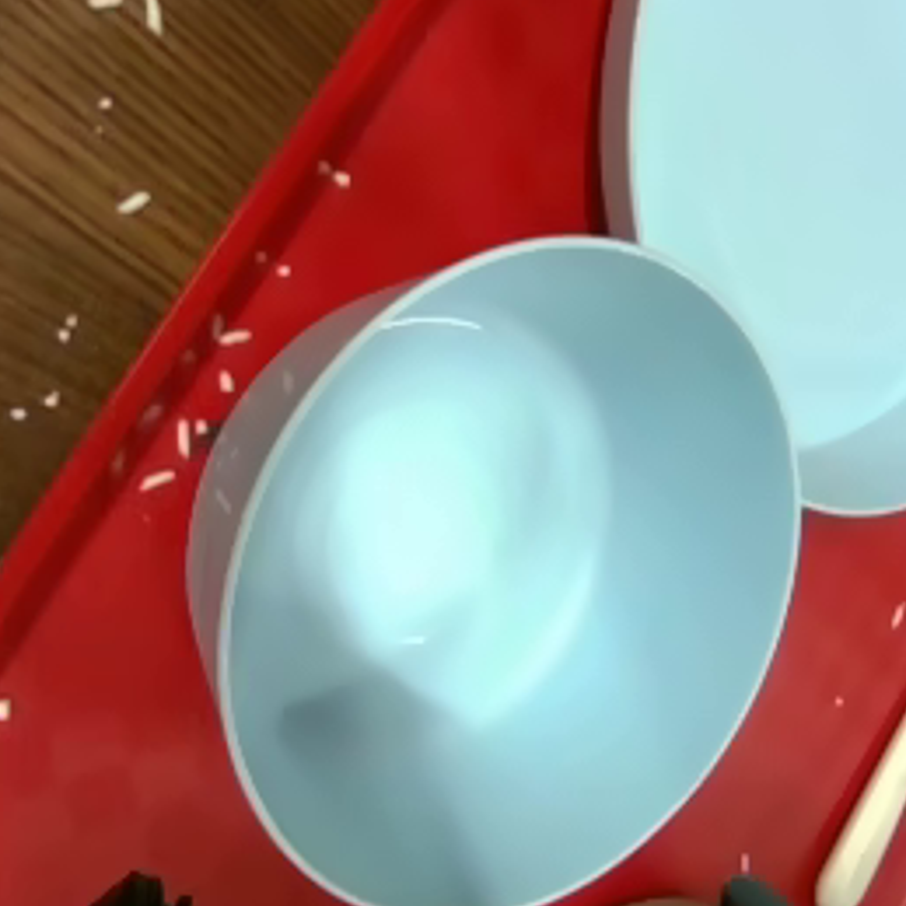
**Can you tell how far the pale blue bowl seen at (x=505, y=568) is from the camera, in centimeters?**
24.3 centimeters

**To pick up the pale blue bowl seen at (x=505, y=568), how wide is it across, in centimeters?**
11.5 centimeters

